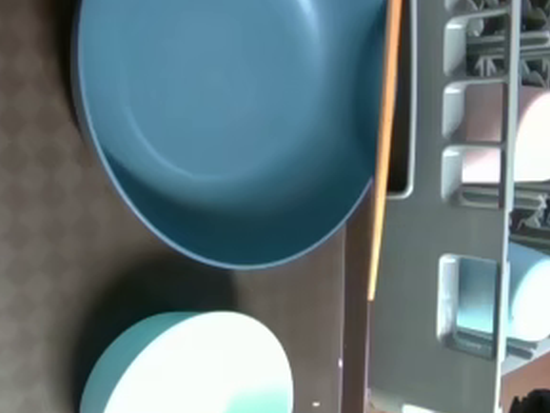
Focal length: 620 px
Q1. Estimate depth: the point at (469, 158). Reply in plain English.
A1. The distance from the camera to the point at (469, 158) is 40 centimetres.

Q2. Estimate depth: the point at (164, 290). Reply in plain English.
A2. The distance from the camera to the point at (164, 290) is 34 centimetres.

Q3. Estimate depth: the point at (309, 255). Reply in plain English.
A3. The distance from the camera to the point at (309, 255) is 41 centimetres.

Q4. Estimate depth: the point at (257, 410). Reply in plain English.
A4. The distance from the camera to the point at (257, 410) is 35 centimetres.

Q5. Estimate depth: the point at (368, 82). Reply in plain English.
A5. The distance from the camera to the point at (368, 82) is 37 centimetres.

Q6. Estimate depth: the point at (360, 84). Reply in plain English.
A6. The distance from the camera to the point at (360, 84) is 37 centimetres.

